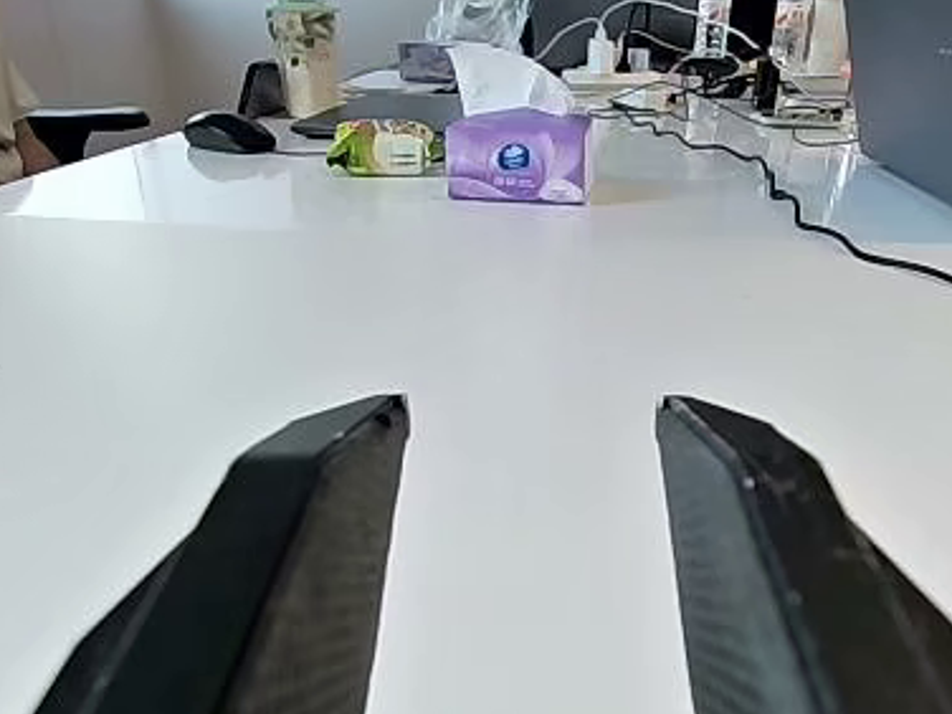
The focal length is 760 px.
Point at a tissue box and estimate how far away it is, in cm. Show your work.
Position in the image: (512, 153)
Edge pixels: (446, 156), (586, 156)
Span in the image = 586 - 446 = 140 px
Physical span ≈ 12.4 cm
Distance = focal length * physical span / span in the image = 760 * 12.4 / 140 = 67.3 cm
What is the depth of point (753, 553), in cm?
6.5
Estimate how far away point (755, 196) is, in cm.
72.1
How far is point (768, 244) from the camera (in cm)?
57.6
